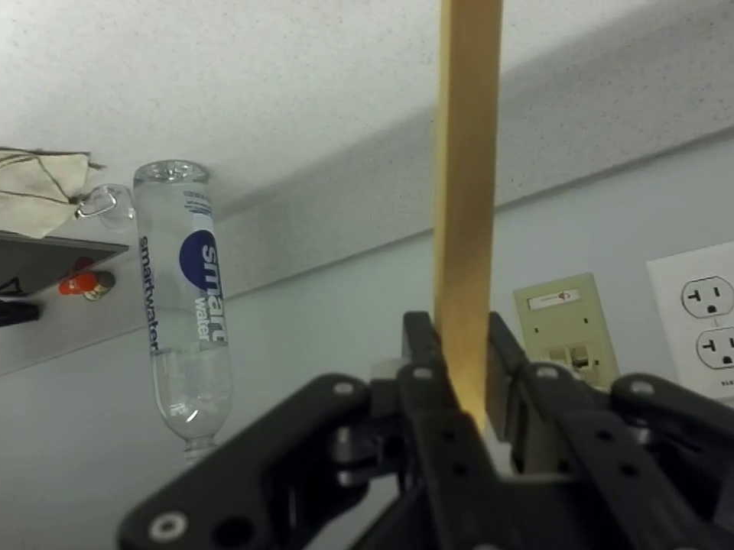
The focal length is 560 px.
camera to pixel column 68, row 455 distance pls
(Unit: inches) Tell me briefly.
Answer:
38.6 inches or so.
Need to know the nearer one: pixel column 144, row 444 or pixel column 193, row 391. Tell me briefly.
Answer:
Pixel column 193, row 391 is in front.
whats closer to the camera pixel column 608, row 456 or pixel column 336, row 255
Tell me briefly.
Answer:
Pixel column 608, row 456 is nearer the lens.
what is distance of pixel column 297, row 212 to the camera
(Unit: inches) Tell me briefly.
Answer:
The depth is 26.3 inches.
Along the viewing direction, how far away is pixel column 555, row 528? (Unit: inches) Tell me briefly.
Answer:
I'd estimate 3.4 inches.
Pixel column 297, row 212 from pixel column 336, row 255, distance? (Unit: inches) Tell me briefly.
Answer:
Looks like 3.0 inches.
